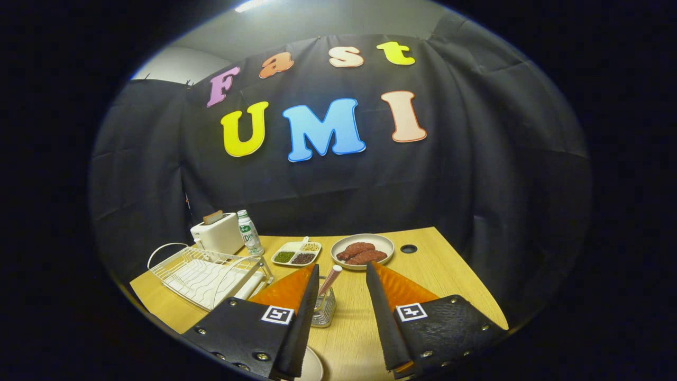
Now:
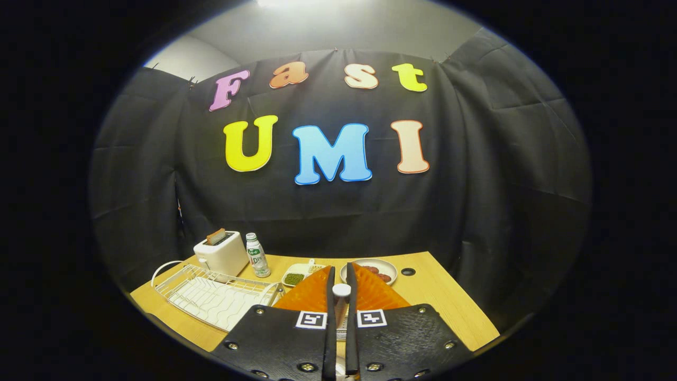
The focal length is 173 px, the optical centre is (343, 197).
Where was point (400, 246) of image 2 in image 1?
[403, 222]
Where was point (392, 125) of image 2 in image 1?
[382, 96]
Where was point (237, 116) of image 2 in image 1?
[232, 108]
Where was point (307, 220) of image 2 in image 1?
[303, 198]
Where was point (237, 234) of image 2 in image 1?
[233, 214]
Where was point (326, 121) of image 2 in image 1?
[314, 100]
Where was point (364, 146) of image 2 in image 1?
[354, 118]
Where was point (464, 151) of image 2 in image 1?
[463, 118]
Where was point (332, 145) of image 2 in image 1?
[322, 120]
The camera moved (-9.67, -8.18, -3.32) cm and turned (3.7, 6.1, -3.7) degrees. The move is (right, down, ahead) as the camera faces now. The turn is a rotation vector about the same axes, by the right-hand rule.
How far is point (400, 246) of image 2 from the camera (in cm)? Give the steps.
In image 1: (403, 222)
Lens distortion: too large to triangulate
Depth by eye ≈ 81.2 cm
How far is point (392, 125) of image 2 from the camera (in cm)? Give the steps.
In image 1: (382, 96)
Lens distortion: too large to triangulate
Depth by eye ≈ 73.2 cm
